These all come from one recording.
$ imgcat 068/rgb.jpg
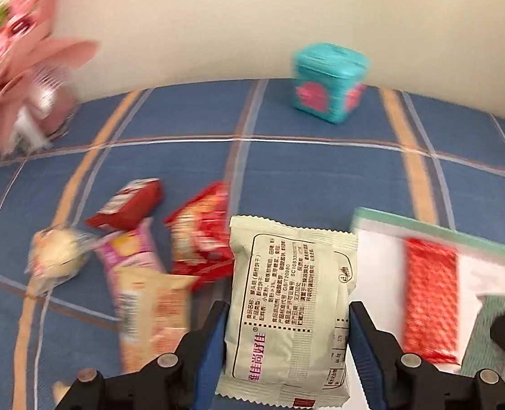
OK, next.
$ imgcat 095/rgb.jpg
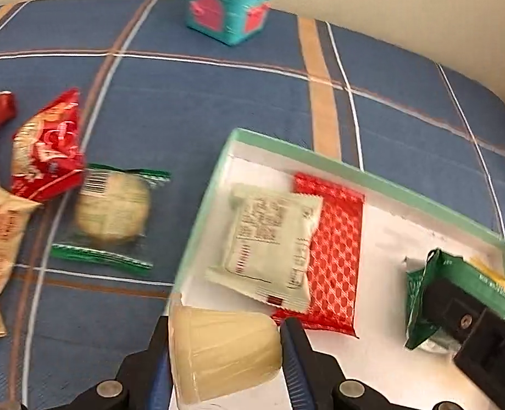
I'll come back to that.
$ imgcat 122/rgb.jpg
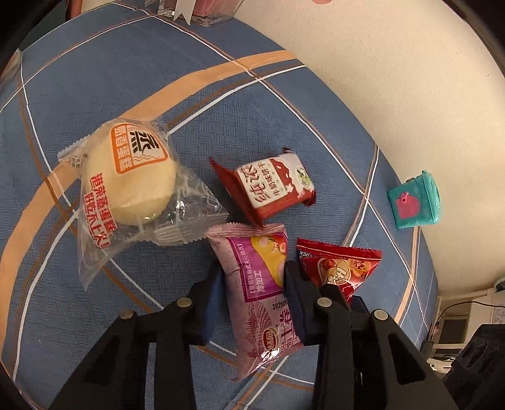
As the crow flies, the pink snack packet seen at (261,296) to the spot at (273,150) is 125 millimeters.
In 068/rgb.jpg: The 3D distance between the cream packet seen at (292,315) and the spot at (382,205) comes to 199 millimeters.
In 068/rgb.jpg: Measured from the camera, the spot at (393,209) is 255 millimeters away.
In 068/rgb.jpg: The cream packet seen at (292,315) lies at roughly 101 millimeters from the camera.
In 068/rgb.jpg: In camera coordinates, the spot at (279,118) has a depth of 348 millimeters.
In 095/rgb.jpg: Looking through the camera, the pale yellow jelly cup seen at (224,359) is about 98 millimeters away.
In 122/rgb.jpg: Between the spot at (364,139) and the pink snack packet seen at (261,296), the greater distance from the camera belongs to the spot at (364,139).
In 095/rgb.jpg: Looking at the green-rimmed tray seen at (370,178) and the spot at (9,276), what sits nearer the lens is the spot at (9,276).
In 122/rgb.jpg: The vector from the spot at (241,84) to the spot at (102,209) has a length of 184 millimeters.
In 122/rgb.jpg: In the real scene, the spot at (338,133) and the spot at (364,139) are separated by 83 millimeters, point to point.
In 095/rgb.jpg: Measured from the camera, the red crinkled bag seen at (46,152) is 188 millimeters away.
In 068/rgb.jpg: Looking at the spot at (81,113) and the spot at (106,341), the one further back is the spot at (81,113).
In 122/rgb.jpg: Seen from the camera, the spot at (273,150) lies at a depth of 168 millimeters.
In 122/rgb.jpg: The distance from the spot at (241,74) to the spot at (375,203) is 241 millimeters.
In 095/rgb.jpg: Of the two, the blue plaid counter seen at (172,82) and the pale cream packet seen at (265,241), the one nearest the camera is the pale cream packet.
